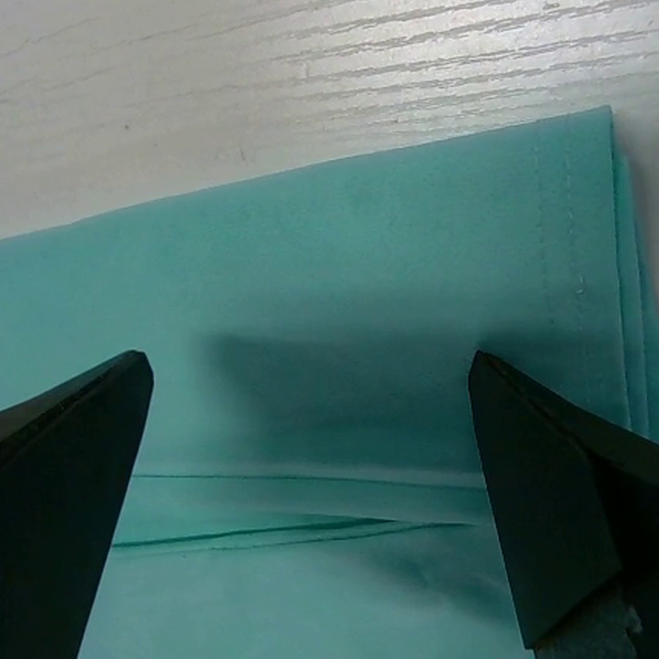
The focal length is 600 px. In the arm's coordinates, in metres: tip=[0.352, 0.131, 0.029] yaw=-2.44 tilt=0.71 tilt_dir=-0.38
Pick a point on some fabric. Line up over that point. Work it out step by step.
Fabric: pixel (311, 308)
Going straight down, the gripper lands at: (332, 349)
Error right in the picture ≈ -0.007 m
Error up in the picture ≈ 0.011 m
Picture right, in the arm's axes = (cos(yaw), sin(yaw)) = (cos(-2.44), sin(-2.44)) = (-0.764, -0.645)
Picture up, in the arm's axes = (-sin(yaw), cos(yaw)) = (0.645, -0.764)
Move = error right · picture right + error up · picture up = -0.007 · (-0.764, -0.645) + 0.011 · (0.645, -0.764) = (0.012, -0.004) m
New position = tip + move = (0.352, 0.131) + (0.012, -0.004) = (0.364, 0.127) m
Length of the move = √(0.012² + (-0.004)²) = 0.013 m
Lined up before moving (within 0.02 m)? 0.013 < 0.02, so yes
